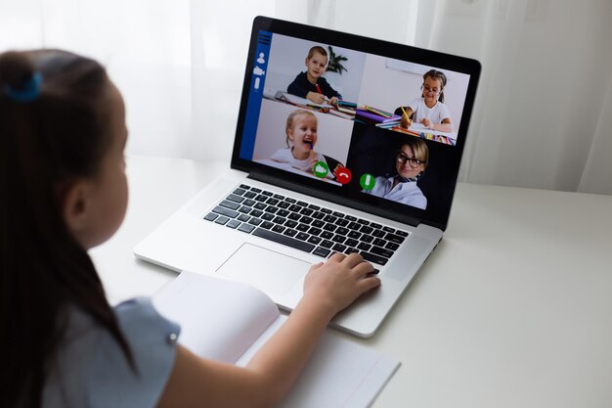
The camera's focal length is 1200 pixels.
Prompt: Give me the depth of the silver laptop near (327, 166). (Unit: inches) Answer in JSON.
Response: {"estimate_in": 69.3}

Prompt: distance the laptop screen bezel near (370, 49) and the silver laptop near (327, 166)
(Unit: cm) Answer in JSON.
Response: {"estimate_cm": 18.5}

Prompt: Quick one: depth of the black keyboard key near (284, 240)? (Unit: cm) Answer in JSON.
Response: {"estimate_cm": 167.8}

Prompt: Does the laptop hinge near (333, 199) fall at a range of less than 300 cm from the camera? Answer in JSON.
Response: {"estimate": true}

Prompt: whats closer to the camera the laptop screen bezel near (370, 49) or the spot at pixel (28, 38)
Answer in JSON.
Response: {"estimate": "laptop screen bezel near (370, 49)"}

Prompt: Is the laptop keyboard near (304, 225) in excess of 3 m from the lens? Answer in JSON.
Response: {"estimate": false}

